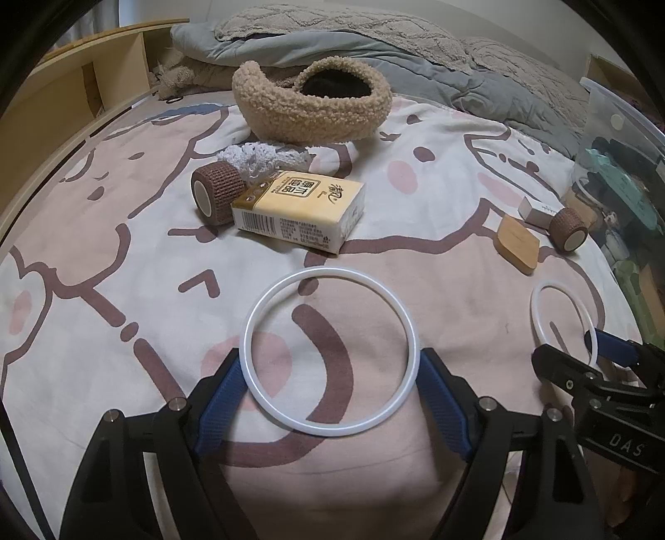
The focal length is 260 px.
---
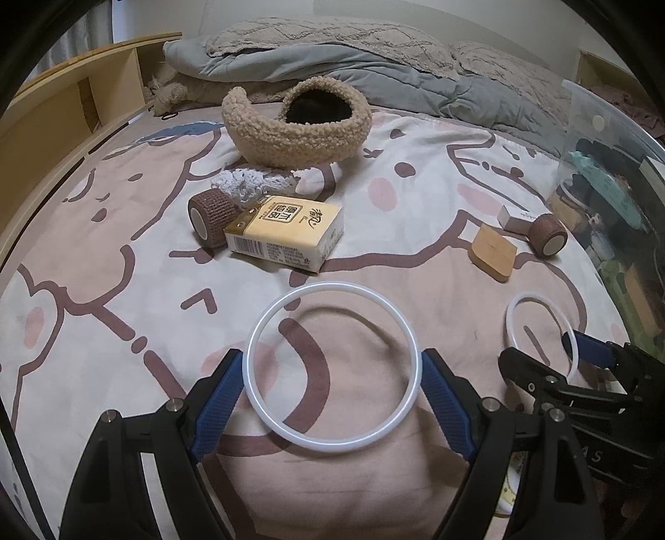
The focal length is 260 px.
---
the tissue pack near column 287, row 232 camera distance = 15.9 centimetres
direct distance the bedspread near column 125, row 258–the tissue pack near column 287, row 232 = 16.3 centimetres
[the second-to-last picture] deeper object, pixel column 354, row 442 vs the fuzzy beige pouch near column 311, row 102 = the fuzzy beige pouch near column 311, row 102
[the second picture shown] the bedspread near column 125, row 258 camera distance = 18.0 centimetres
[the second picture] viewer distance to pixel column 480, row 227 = 19.7 centimetres
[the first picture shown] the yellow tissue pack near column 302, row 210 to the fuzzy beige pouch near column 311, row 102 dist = 9.3 centimetres
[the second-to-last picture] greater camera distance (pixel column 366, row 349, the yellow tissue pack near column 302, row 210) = the yellow tissue pack near column 302, row 210
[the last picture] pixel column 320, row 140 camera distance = 18.2 centimetres
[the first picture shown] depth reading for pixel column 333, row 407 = 9.8 centimetres
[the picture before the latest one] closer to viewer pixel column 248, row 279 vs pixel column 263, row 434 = pixel column 263, row 434
